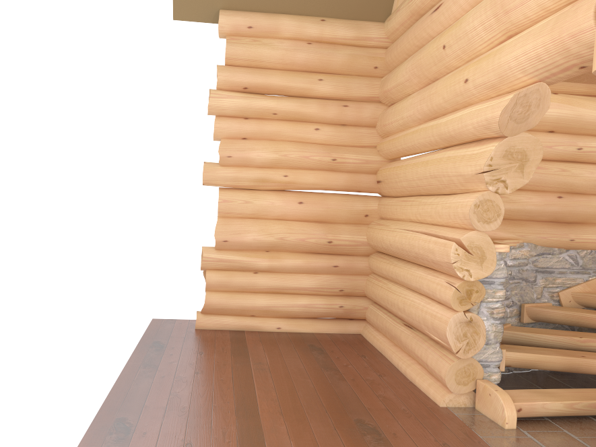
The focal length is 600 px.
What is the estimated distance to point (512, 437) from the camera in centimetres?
481

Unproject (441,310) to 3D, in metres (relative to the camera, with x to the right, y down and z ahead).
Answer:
(1.36, 0.82, 5.68)

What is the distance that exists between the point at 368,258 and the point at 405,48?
2892 mm

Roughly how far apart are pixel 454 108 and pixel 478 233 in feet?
4.18

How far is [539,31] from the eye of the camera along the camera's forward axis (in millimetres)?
4101

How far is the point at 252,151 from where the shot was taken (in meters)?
8.15

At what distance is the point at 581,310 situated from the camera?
674 cm

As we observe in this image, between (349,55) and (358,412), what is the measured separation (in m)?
4.98

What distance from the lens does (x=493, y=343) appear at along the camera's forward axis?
5533mm

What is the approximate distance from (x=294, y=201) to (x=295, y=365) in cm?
255

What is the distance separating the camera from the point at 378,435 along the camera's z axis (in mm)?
4702

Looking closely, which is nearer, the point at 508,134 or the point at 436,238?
the point at 508,134

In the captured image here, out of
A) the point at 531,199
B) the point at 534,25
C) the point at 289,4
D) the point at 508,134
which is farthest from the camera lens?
the point at 289,4

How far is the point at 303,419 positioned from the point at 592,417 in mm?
2648

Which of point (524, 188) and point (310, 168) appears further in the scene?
point (310, 168)

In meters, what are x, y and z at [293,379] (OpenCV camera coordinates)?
(-0.04, 1.59, 6.09)

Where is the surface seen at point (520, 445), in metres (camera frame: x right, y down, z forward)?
(1.72, 1.72, 4.64)

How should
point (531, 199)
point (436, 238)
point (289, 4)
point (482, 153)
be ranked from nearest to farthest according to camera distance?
1. point (482, 153)
2. point (436, 238)
3. point (531, 199)
4. point (289, 4)

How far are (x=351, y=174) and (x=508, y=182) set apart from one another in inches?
136

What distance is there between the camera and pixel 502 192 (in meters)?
5.21

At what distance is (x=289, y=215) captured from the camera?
8342 mm

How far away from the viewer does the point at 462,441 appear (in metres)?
4.67

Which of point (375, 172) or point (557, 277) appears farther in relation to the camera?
point (375, 172)
